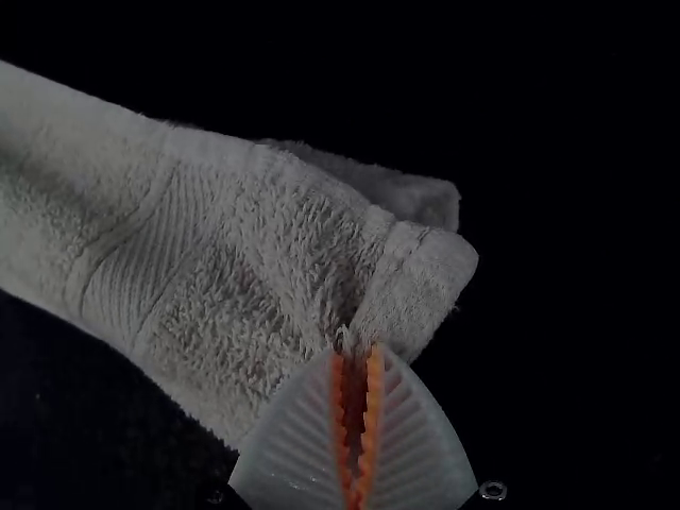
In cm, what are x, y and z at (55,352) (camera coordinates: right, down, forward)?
(-13.2, 3.9, 23.2)

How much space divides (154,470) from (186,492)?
0.66 inches

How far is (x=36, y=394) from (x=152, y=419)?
0.245 feet

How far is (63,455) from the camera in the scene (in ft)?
0.74

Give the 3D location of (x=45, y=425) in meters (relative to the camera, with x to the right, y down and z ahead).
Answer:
(-0.142, 0.075, 0.230)

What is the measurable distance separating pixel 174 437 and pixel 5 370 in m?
0.11

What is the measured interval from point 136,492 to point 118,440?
0.076 feet

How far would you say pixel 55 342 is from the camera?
0.23 meters

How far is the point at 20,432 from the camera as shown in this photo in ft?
0.77

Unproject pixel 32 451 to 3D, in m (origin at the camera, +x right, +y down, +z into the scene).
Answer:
(-0.154, 0.090, 0.232)

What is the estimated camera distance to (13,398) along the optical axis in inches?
9.43

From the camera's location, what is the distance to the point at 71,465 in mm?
223

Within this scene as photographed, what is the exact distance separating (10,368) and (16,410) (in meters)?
0.02

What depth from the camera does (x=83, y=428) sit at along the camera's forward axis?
0.22 meters

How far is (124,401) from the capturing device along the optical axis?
0.22 meters

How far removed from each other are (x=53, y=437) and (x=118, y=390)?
0.172 ft

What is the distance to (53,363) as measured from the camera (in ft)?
0.76

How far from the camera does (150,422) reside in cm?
21.1
